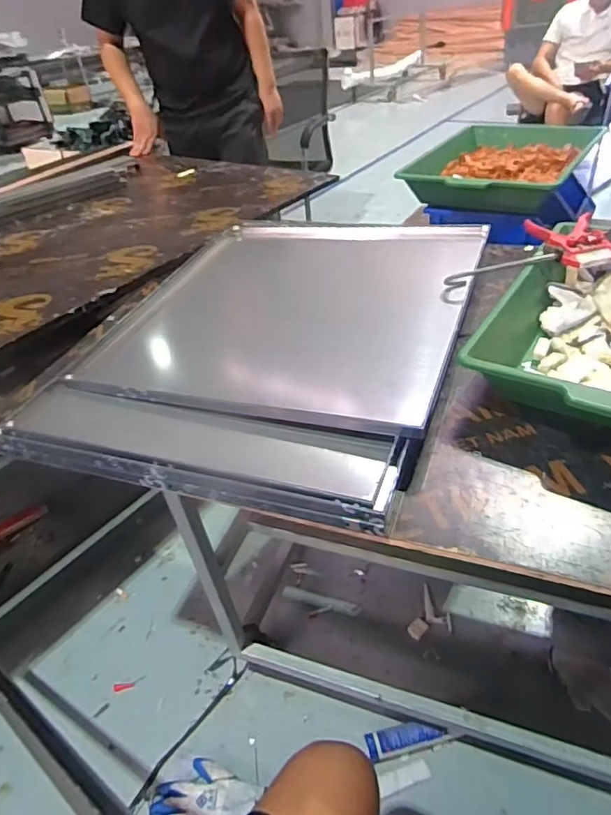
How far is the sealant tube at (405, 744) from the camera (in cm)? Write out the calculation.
Edges: (367, 754), (446, 731)
Real size ≈ 16.1 cm
Size in pixels = √((446 - 367)² + (754 - 731)²) = 82 px
Focal length ≈ 540 px
Depth = focal length · real size / size in pixels = 540 · 16.1 / 82 = 106.0 cm
